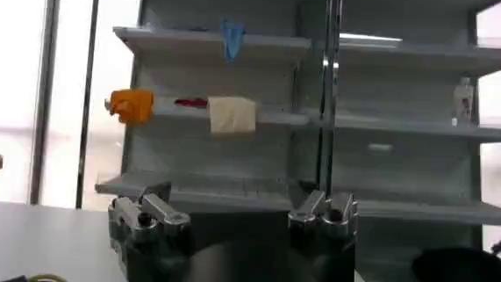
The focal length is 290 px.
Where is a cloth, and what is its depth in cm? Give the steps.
Position in the image: (231, 109)
Edge pixels: (210, 115), (255, 115)
Apparent size = 255 - 210 = 45 px
Physical size ≈ 19.3 cm
Distance = focal length · physical size / apparent size = 290 · 19.3 / 45 = 124.4 cm
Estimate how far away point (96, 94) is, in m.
1.87
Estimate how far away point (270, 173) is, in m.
1.58
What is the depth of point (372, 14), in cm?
153.6
